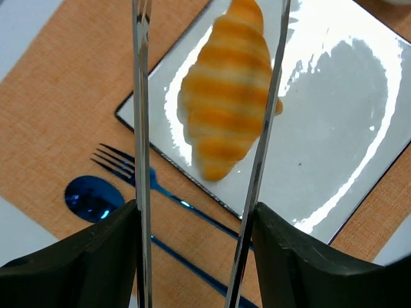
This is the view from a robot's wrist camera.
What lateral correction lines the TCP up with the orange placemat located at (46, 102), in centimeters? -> left by 13.9 centimeters
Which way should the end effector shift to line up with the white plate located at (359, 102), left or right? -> right
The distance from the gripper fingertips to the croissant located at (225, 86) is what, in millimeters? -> 113 millimeters
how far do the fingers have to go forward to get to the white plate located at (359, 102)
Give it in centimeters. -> 13.6 centimeters
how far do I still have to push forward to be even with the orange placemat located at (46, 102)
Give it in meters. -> 0.139 meters
